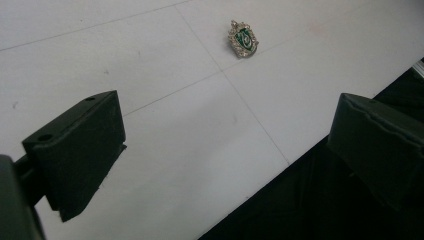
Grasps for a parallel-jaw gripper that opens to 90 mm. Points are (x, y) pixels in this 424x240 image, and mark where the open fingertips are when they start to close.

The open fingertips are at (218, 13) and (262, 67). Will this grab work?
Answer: No

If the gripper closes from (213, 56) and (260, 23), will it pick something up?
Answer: Yes

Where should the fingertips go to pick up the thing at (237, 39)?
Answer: [[223, 52], [255, 29]]

